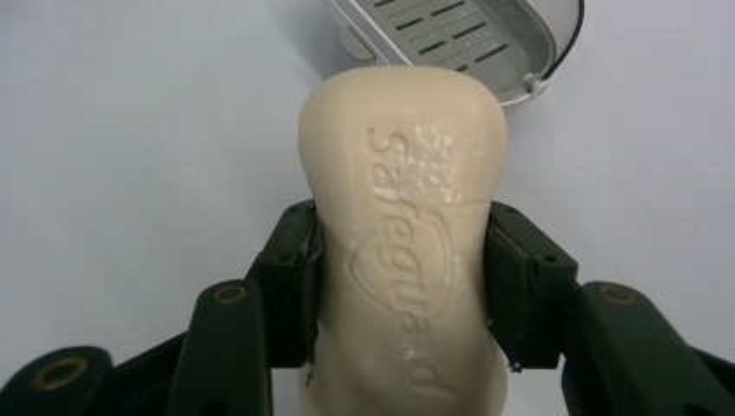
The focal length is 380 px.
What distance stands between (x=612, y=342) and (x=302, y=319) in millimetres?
51

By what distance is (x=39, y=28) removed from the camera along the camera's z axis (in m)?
0.21

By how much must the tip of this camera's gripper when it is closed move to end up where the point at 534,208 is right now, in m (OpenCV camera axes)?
(0.078, -0.006, 0.083)

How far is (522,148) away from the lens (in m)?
0.20

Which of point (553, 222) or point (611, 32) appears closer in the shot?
point (553, 222)

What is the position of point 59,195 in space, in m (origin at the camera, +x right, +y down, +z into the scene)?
(-0.156, -0.006, 0.190)

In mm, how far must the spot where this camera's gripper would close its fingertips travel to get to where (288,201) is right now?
94

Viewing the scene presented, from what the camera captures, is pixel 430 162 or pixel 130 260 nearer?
pixel 430 162

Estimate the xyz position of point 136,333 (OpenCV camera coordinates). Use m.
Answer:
(-0.108, 0.059, 0.175)

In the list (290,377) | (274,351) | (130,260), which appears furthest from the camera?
(130,260)

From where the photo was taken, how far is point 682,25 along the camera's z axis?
0.750 ft

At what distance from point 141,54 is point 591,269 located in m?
0.27

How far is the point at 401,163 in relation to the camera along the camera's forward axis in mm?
79

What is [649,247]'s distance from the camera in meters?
0.19

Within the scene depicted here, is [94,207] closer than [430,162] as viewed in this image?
No

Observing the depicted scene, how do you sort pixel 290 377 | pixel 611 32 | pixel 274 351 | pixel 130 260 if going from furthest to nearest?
pixel 611 32 → pixel 130 260 → pixel 290 377 → pixel 274 351

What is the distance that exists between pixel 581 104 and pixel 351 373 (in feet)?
0.67

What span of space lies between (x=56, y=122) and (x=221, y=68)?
0.09 metres

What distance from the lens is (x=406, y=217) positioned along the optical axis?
0.08 metres

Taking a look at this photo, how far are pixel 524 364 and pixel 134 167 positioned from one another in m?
0.20

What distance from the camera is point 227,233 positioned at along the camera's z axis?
0.19 m

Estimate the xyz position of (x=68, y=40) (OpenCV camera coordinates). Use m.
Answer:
(-0.168, -0.094, 0.211)

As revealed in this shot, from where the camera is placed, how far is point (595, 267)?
0.19m

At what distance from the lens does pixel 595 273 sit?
0.615 feet

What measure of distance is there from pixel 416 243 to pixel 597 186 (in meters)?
0.17

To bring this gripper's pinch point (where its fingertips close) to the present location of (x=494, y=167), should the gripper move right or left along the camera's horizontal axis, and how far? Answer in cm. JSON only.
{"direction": "right", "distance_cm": 2.1}

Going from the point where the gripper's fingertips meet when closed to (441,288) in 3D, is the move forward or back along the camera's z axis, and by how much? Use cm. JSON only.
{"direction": "back", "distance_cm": 3.3}
